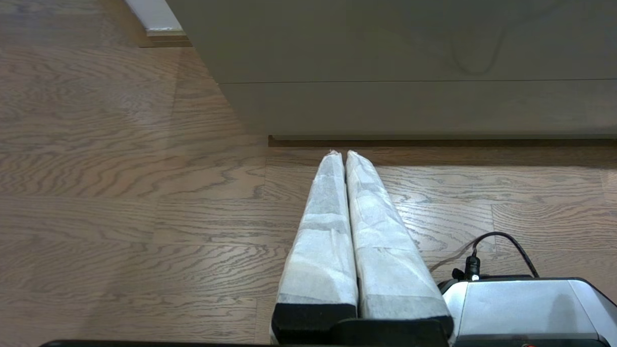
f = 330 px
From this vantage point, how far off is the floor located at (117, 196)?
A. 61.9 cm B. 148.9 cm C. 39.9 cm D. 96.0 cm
D
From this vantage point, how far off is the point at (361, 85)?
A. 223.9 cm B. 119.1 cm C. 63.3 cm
C
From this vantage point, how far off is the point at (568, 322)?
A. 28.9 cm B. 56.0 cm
B
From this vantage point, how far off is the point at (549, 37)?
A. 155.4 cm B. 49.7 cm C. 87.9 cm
B
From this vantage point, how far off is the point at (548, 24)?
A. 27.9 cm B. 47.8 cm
B
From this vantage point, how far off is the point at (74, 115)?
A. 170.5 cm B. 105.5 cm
B
